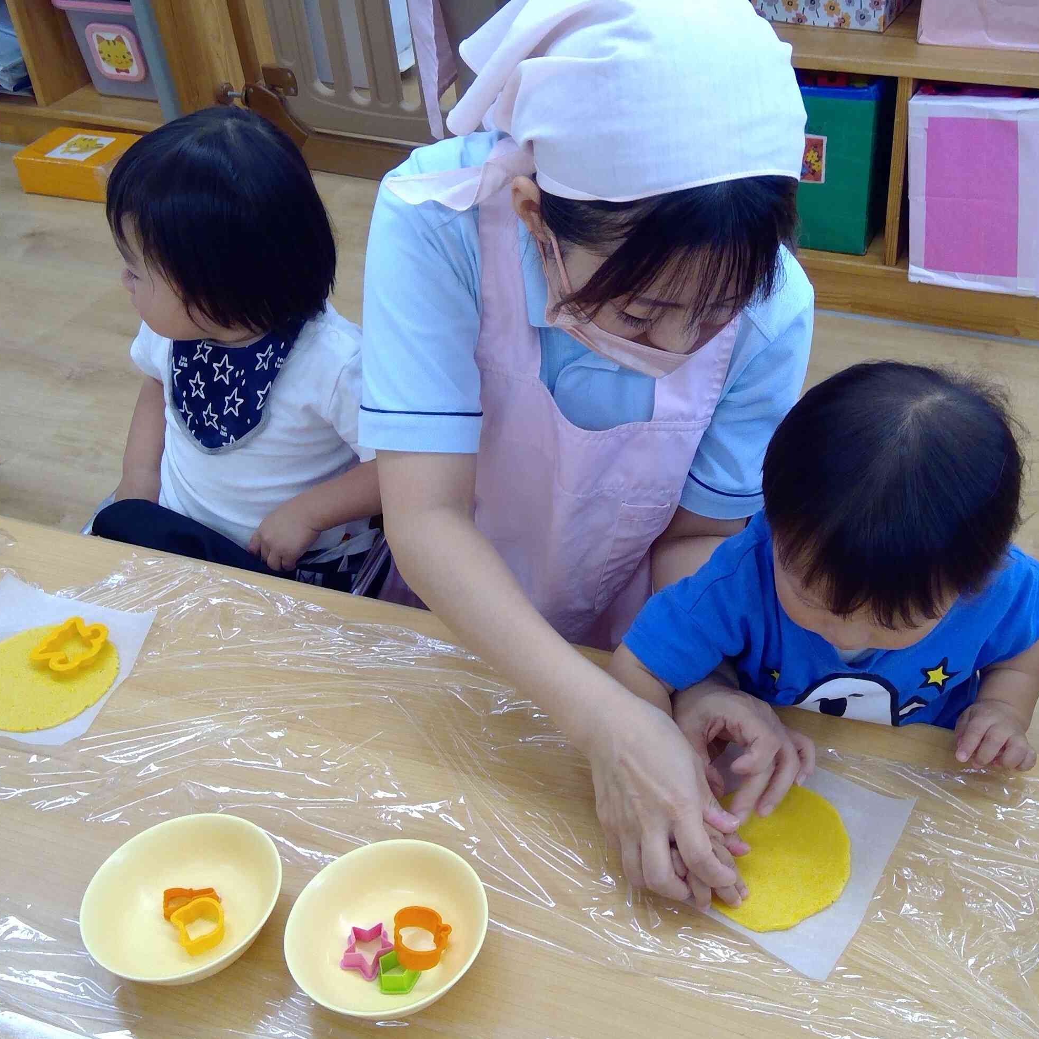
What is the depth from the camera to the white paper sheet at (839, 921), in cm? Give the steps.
Edge pixels: (867, 787), (764, 950)
Physical size parallel to the image plane ≈ 11.4 cm
Size in the image = √((867 − 764)² + (950 − 787)²) = 193 px
Focal length ≈ 1150 px
Depth = focal length × physical size / size in the image = 1150 × 11.4 / 193 = 67.9 cm
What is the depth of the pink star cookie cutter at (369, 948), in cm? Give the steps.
Edge pixels: (381, 922), (357, 972)
Physical size parallel to the image plane ≈ 3.1 cm
Size in the image = √((381 − 357)² + (972 − 922)²) = 55 px
Depth = focal length × physical size / size in the image = 1150 × 3.1 / 55 = 64.8 cm
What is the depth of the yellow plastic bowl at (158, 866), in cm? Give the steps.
Edge pixels: (81, 899), (277, 899)
Physical size parallel to the image plane ≈ 11.4 cm
Size in the image = 277 − 81 = 196 px
Depth = focal length × physical size / size in the image = 1150 × 11.4 / 196 = 66.9 cm
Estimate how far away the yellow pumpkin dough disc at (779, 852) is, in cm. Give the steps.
Edge pixels: (812, 790), (760, 933)
Physical size parallel to the image plane ≈ 9.1 cm
Size in the image = √((812 − 760)² + (933 − 790)²) = 152 px
Depth = focal length × physical size / size in the image = 1150 × 9.1 / 152 = 68.8 cm
